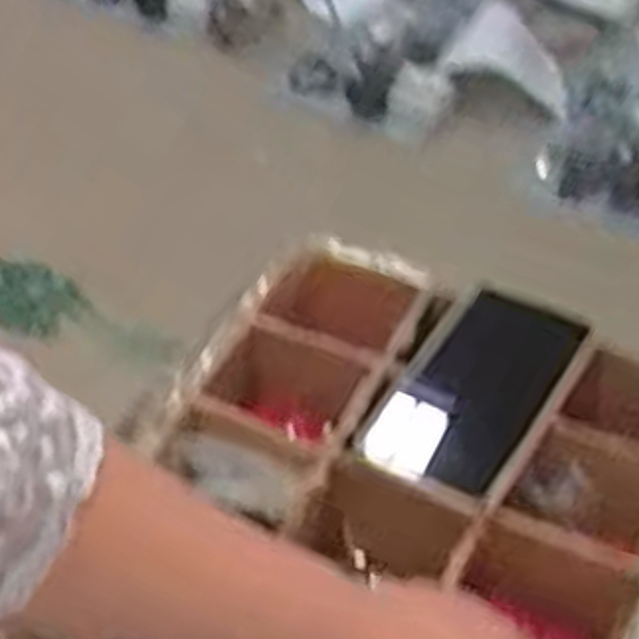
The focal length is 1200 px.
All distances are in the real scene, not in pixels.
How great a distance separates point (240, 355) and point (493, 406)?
15.5 centimetres

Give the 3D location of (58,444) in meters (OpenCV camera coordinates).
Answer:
(-0.081, 0.038, 0.367)

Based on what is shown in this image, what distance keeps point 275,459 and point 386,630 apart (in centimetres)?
20.8

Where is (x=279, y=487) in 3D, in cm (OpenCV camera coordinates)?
(-2.2, 9.2, 65.8)

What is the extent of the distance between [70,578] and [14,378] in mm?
96

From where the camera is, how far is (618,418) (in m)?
0.674

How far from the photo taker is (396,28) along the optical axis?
2494mm

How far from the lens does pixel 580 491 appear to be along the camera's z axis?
68.3cm

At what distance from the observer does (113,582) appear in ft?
1.364

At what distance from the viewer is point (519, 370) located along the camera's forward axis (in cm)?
72.6

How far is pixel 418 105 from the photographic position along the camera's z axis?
2248 mm

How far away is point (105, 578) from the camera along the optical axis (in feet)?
1.363

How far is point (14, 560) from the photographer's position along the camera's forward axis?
0.355 m

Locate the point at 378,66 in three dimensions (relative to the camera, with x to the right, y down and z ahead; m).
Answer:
(0.095, -0.430, 2.188)

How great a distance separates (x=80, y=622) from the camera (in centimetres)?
42.5
